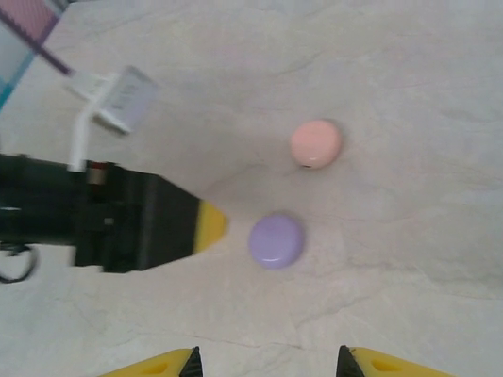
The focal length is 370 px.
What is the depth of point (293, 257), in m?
0.328
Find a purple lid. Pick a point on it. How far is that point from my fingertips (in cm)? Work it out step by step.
Where the fingertips would meet: pixel (268, 367), depth ~ 9.3 cm
Purple lid: pixel (276, 240), depth ~ 33.2 cm
Ahead = object depth - fingertip depth = 33.2 - 9.3 = 23.9 cm
Right of the fingertips ~ 1.1 cm
Down from the fingertips ~ -2.3 cm
Distance = sqrt(ahead**2 + right**2 + down**2) = sqrt(23.9**2 + 1.1**2 + (-2.3)**2) = 24.0 cm
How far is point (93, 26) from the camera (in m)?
0.622
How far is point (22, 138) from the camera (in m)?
0.567
